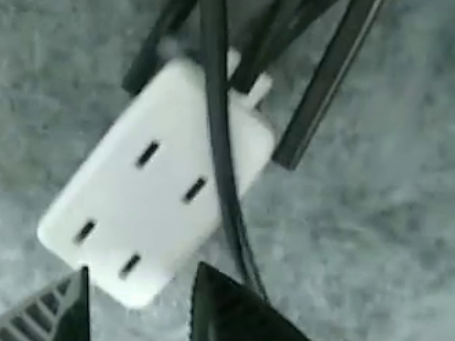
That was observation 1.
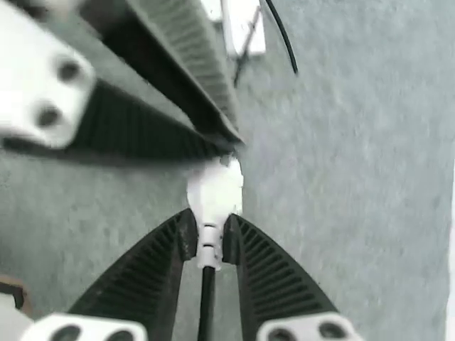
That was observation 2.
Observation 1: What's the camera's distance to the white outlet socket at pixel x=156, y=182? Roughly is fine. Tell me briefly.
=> 122 millimetres from the camera.
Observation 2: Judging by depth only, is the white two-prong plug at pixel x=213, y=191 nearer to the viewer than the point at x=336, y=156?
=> Yes.
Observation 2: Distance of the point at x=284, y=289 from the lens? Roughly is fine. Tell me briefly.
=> Depth: 90 millimetres.
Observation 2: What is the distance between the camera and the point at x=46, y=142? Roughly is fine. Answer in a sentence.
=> The depth is 69 millimetres.
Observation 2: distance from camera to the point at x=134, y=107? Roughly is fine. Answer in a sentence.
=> I'd say 94 millimetres.
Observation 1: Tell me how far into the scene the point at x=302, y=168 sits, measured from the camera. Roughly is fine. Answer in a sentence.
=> That's 135 millimetres.
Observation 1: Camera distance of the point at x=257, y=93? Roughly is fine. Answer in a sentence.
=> It's about 124 millimetres away.
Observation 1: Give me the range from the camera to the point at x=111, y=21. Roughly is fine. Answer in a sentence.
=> It's roughly 123 millimetres from the lens.
